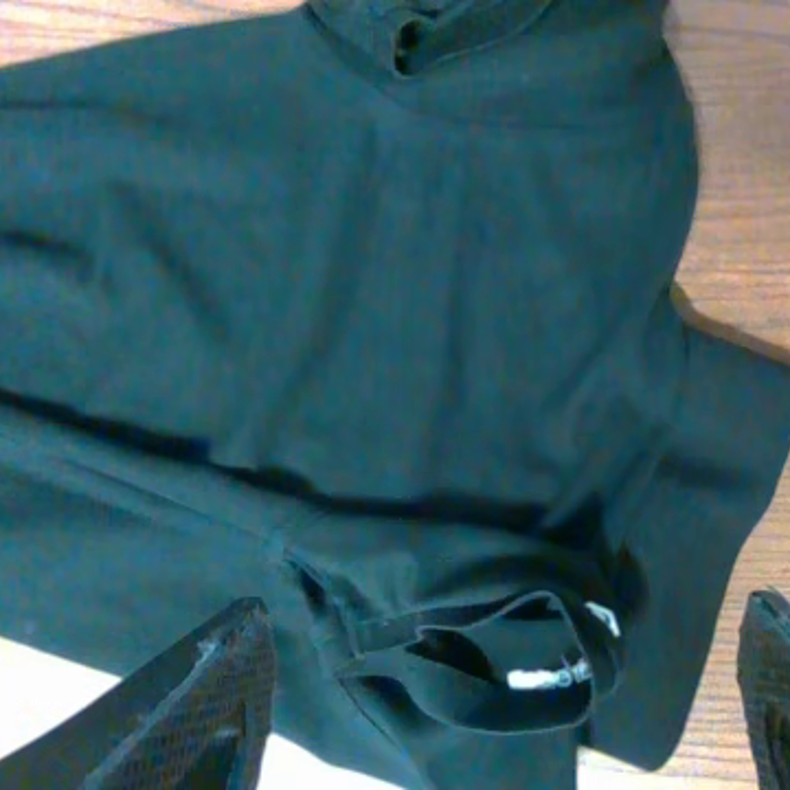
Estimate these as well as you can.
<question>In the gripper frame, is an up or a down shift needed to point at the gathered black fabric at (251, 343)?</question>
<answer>down</answer>
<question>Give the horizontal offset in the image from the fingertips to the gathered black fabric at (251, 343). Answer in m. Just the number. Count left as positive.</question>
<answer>0.123</answer>
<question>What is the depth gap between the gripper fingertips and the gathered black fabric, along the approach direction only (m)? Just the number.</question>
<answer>0.251</answer>
